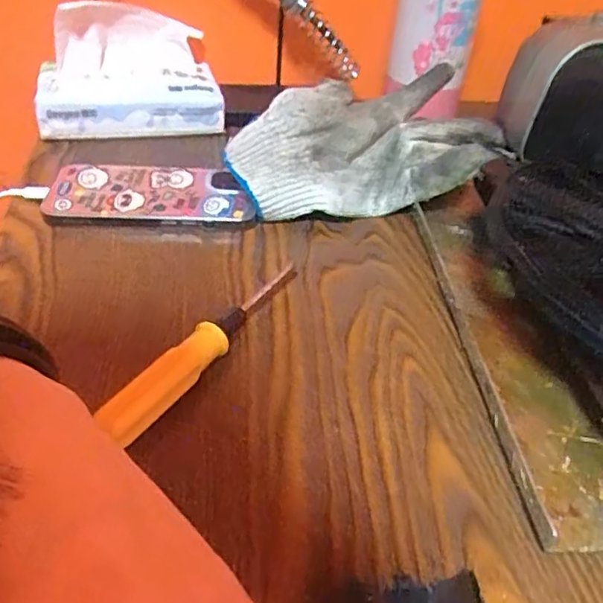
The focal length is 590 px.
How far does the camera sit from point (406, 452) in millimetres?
275

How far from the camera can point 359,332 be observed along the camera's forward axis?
1.087 feet

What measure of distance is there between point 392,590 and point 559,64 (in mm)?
357

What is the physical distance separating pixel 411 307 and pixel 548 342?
7.7 cm

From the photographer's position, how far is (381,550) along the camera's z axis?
0.774ft

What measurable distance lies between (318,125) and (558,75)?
0.562 ft

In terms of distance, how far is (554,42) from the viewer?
0.405 meters

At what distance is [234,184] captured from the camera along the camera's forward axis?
1.377ft

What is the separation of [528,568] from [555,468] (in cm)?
5.0

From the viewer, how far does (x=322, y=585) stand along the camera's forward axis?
0.224 m

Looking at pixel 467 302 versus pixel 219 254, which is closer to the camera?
pixel 467 302

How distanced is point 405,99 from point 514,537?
28.3 cm

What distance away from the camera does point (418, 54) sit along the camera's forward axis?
1.468 feet

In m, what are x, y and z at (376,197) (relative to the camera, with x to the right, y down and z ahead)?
(0.052, -0.073, 0.411)

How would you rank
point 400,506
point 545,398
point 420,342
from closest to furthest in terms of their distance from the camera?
point 400,506, point 545,398, point 420,342

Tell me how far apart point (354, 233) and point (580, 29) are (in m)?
0.200

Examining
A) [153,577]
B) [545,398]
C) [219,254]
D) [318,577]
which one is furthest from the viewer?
[219,254]

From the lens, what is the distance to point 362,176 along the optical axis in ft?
1.337

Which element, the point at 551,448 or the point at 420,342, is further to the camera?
the point at 420,342

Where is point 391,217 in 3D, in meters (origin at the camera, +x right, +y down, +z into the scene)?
(0.064, -0.059, 0.414)

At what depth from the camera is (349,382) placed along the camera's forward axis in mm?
303

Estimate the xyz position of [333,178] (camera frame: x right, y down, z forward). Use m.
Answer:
(0.022, -0.084, 0.400)

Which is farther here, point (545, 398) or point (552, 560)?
point (545, 398)
